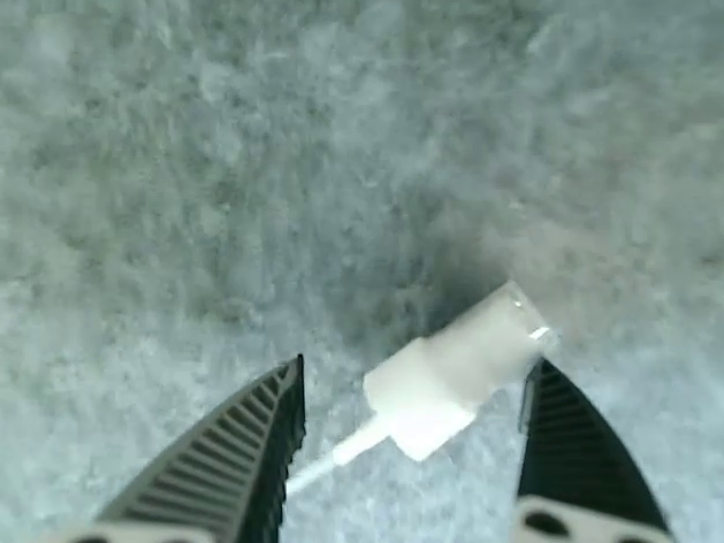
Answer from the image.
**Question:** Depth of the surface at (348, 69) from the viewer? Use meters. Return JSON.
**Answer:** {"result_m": 0.12}

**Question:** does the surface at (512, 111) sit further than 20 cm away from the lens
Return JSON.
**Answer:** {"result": false}

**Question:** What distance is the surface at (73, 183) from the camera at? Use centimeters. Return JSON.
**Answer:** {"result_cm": 12}

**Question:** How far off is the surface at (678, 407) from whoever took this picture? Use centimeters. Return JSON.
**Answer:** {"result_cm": 15}

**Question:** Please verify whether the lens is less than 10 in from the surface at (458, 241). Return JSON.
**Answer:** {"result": true}

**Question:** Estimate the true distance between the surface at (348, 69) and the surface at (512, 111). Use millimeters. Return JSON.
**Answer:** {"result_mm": 38}

